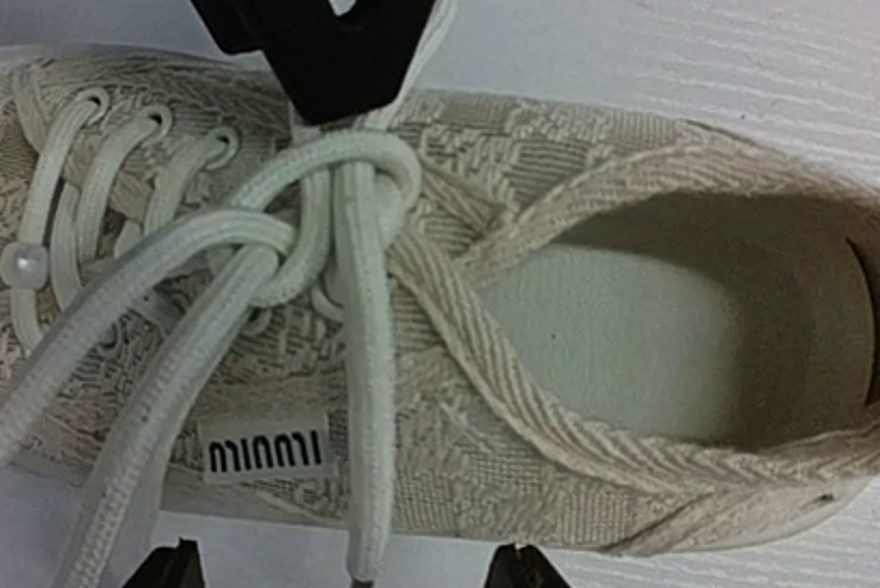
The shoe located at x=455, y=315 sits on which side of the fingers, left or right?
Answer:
right
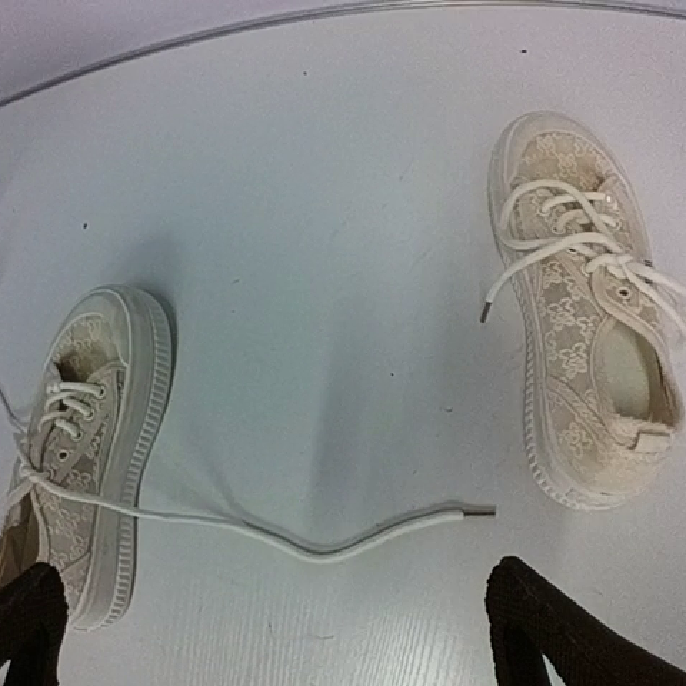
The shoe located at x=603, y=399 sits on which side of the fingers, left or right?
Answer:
right
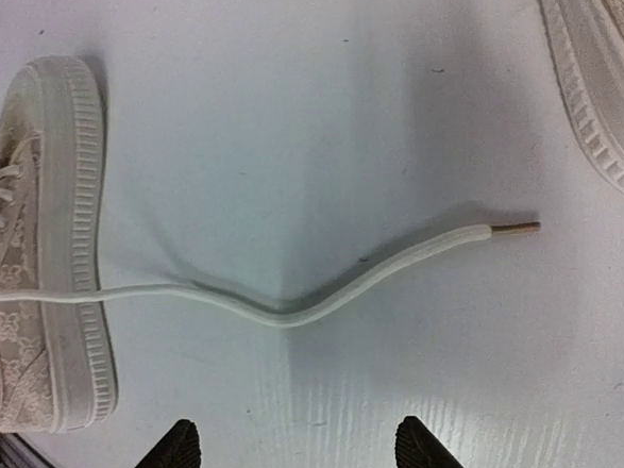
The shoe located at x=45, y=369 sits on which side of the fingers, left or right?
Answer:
left
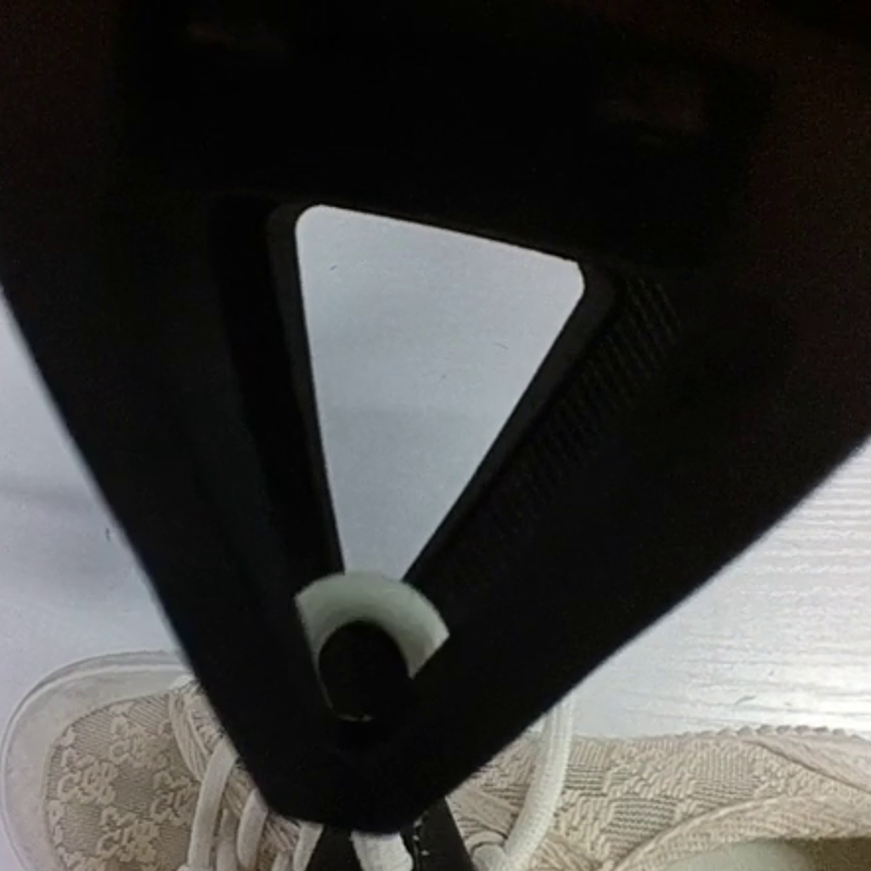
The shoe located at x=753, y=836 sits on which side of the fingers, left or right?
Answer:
right
